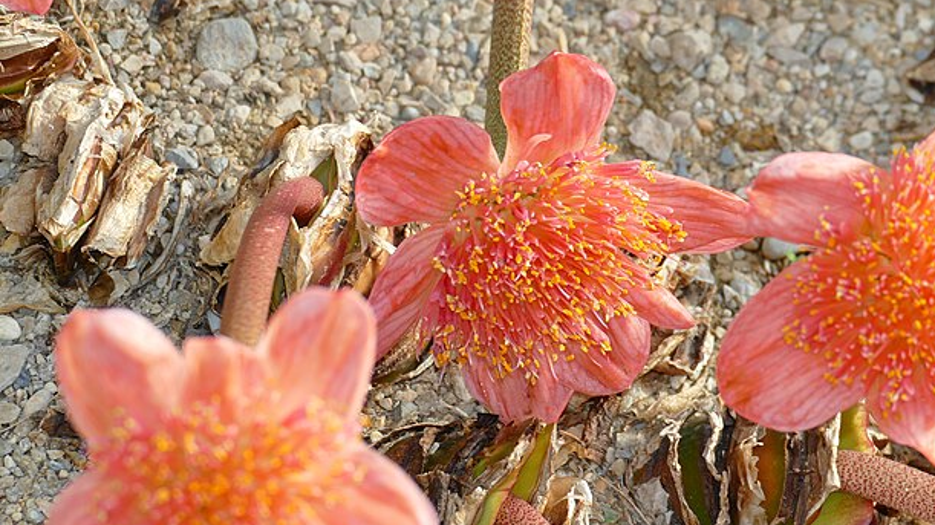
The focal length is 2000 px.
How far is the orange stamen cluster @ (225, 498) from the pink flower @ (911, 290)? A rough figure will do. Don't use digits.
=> one hundred thirty-three millimetres
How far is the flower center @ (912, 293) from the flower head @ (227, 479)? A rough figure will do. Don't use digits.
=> one hundred thirty-two millimetres
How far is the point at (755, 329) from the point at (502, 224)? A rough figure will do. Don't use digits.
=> fifty-three millimetres
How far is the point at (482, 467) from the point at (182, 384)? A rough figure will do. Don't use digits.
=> eighty-eight millimetres
